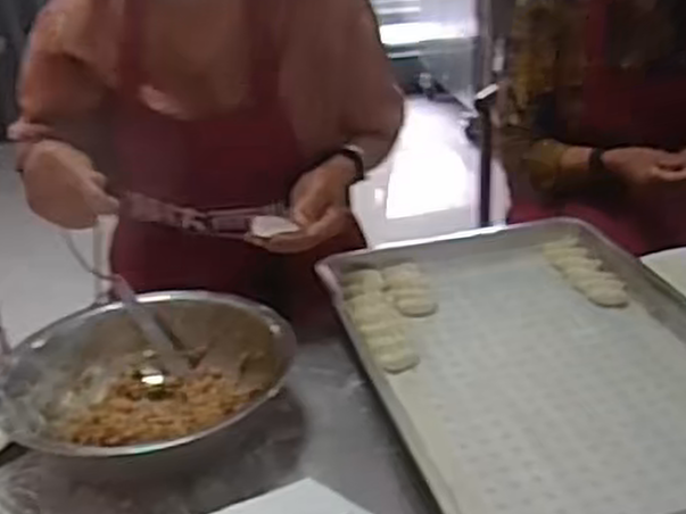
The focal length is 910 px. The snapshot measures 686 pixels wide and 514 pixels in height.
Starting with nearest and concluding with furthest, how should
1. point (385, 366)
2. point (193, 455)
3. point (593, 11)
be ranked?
point (193, 455) → point (385, 366) → point (593, 11)

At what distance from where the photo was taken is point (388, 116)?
1.251 m

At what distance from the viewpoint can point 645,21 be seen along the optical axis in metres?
1.428

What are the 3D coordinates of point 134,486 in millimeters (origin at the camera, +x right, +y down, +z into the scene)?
(-194, 215, 866)

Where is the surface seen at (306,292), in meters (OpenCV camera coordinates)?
(-0.044, 0.045, 1.140)

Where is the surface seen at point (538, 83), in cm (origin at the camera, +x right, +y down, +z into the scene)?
(31.9, -28.3, 146.1)

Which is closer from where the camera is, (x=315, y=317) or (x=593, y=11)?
(x=315, y=317)

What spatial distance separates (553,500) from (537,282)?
0.427 metres

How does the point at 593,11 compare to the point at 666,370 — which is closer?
the point at 666,370

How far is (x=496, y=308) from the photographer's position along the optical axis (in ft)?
3.686

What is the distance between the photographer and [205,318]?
3.411ft

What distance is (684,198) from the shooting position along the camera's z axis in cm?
130.8

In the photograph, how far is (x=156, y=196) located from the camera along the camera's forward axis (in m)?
1.201

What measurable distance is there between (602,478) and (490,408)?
16.6cm

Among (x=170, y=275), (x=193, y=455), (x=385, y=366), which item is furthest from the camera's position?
(x=170, y=275)

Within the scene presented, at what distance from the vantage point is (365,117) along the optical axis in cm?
121.5

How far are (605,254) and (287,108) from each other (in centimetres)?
45.1

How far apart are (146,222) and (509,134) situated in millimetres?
633

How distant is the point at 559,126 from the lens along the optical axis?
1530mm

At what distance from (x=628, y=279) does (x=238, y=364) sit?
0.492 m

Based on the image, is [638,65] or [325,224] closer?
[325,224]

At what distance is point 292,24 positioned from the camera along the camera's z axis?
112.2 centimetres

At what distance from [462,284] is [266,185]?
11.16 inches
